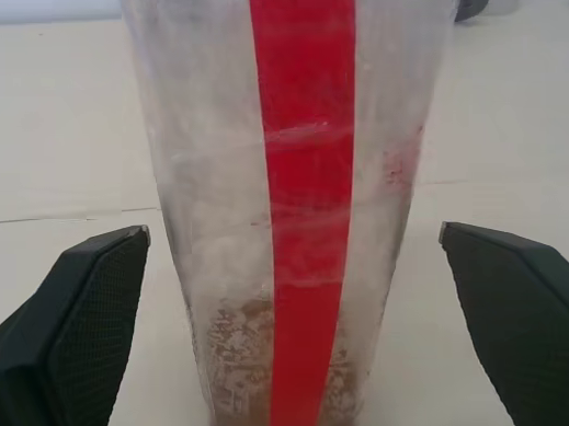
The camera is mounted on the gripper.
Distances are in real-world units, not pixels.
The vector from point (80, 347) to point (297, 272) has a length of 4 cm.
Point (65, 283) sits 7 cm from the camera.
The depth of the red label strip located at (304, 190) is 6 cm.
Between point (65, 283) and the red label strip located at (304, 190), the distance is 4 cm.
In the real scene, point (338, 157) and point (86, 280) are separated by 4 cm, point to point.
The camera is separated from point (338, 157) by 6 cm.
